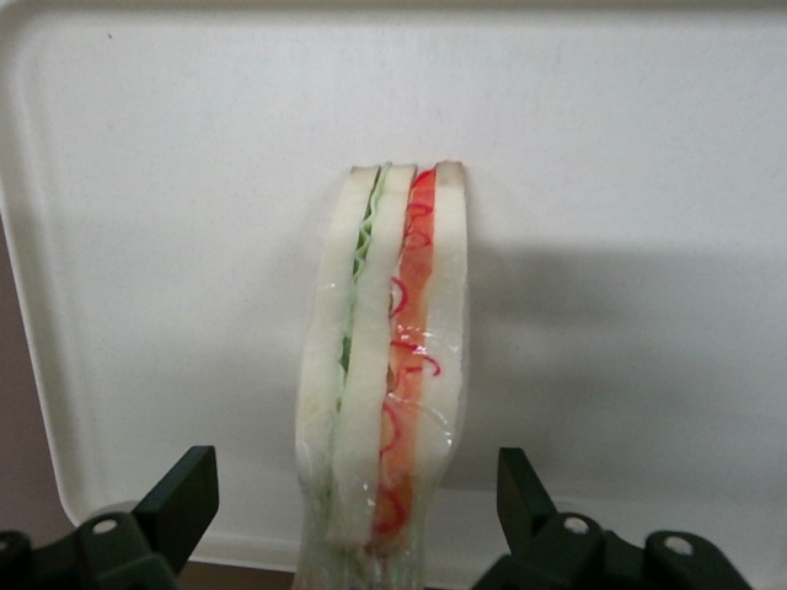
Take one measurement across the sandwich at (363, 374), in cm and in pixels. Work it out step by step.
Physical size ≈ 4.8 cm
Opposite edges: (300, 370), (463, 381)
Apparent size = √((463 - 300)² + (381 - 370)²) = 163 px
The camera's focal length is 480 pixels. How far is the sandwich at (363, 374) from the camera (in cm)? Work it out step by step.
Depth = focal length × physical size / apparent size = 480 × 4.8 / 163 = 14.1 cm
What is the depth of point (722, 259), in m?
0.19
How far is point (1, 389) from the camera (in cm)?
24.6
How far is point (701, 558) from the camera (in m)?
0.09
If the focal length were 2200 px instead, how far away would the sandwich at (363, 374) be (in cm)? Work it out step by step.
Depth = focal length × physical size / apparent size = 2200 × 4.8 / 163 = 64.8 cm
